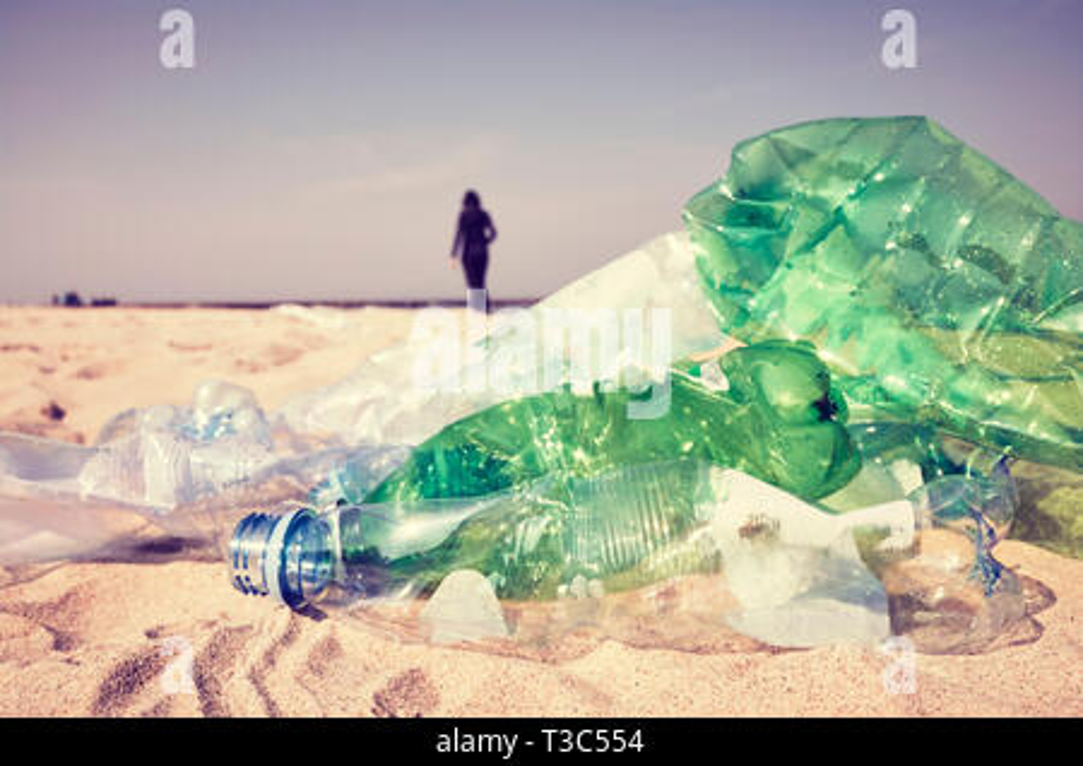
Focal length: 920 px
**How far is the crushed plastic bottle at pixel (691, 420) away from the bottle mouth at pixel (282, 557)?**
Best guess: 12.5 cm.

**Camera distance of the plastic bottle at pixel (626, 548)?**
I'd say 25.6 cm.

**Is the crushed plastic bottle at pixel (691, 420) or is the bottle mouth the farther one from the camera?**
I'd go with the crushed plastic bottle.

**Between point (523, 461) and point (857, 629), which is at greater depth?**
Point (523, 461) is deeper.

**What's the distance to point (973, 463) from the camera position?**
Looks like 28.4 cm.

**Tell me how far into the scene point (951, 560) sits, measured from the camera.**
Around 25.5 cm.

